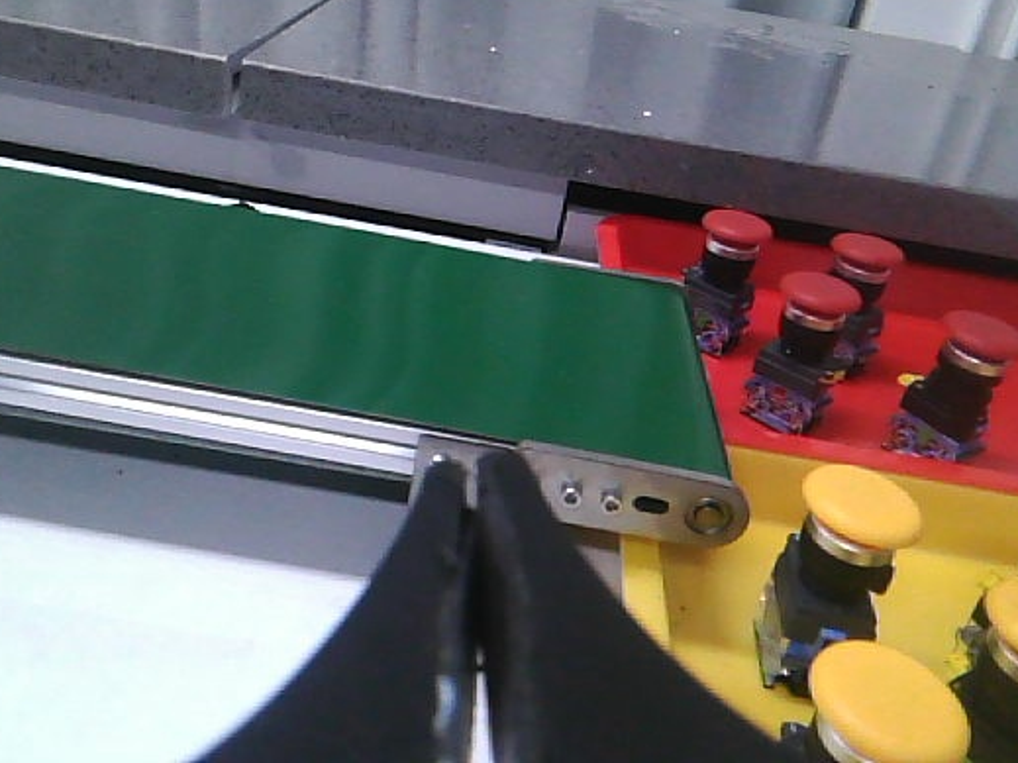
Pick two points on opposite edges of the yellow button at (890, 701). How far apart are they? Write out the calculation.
Real size ≈ 3.6 cm
Endpoints: (814, 701), (958, 701)
Apparent size = 958 − 814 = 144 px
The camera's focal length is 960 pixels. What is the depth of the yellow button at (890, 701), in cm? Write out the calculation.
Depth = focal length × real size ÷ apparent size = 960 × 3.6 ÷ 144 = 24.0 cm
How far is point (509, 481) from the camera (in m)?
0.10
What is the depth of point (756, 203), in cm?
61.0
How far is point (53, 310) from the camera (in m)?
0.36
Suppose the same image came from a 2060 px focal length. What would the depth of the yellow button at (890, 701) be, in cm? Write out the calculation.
Depth = focal length × real size ÷ apparent size = 2060 × 3.6 ÷ 144 = 51.5 cm
